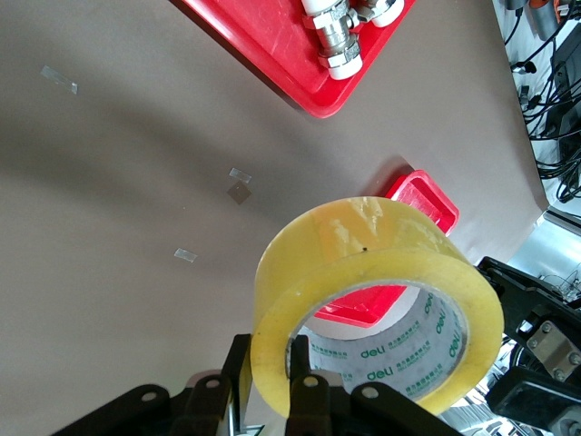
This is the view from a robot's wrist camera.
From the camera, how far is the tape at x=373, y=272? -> Approximately 13.5 cm.
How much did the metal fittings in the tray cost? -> Can't tell from the photo.
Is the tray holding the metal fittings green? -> No, that tray is red.
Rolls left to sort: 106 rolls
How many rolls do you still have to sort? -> 106 rolls
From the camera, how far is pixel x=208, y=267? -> Approximately 50.5 cm.
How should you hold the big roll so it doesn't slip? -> Grip its wall firmly, one finger inside.
